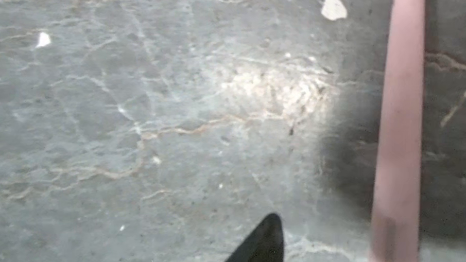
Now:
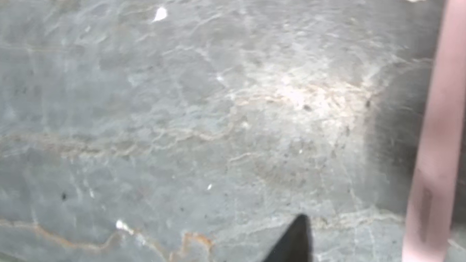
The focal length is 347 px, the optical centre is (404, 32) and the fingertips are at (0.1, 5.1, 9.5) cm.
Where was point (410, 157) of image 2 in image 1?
[342, 186]
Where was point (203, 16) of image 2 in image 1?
[94, 41]
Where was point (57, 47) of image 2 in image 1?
out of view
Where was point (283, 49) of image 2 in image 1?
[192, 75]
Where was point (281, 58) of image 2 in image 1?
[190, 86]
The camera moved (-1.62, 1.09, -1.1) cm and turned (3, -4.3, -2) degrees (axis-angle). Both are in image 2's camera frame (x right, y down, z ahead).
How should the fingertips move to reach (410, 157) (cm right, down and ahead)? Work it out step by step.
In image 1: (342, 186)
Lens distortion: small
Without the rotation = (342, 186) rotated by (-3, 4.3, 2) degrees = (362, 205)
Disparity in x = 362 − 410 = -48 px
Pixels from centre = 362 − 404 = -42 px
Depth = (focal length × move right − pixels from centre × move ahead) ÷ disparity = (347 × (-1.62) − (-42) × (-1.1)) ÷ (-48) = (-562.14 − 46.2) ÷ (-48) = -608.34 ÷ (-48) = 12.7 cm
Right of the camera ≈ 0.2 cm
Down from the camera ≈ 4.3 cm
From the fingertips = (right, down, depth) − fingertips = (0.2, 4.3, 12.7) − (0.1, 5.1, 9.5) = (0.1, -0.8, 3.2) cm
Between the fingers? no
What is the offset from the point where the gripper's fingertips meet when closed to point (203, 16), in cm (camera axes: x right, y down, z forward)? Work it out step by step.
In image 1: (94, 41)
Lens distortion: small
Without the rotation = (94, 41) rotated by (-3, 4.3, 2) degrees = (137, 48)
Disparity in x = 137 − 203 = -66 px
Pixels from centre = 137 − 404 = -267 px
Depth = (focal length × move right − pixels from centre × move ahead) ÷ disparity = (347 × (-1.62) − (-267) × (-1.1)) ÷ (-66) = (-562.14 − 293.7) ÷ (-66) = -855.84 ÷ (-66) = 13.0 cm
Right of the camera = (x − centre x) × depth ÷ focal length = (203 − 404) × 13.0 ÷ 347 = -7.5 cm
Down from the camera = (y − centre y) × depth ÷ focal length = (16 − 32) × 13.0 ÷ 347 = -0.6 cm
From the fingertips = (right, down, depth) − fingertips = (-7.5, -0.6, 13.0) − (0.1, 5.1, 9.5) = (-7.6, -5.7, 3.5) cm
Between the fingers? no
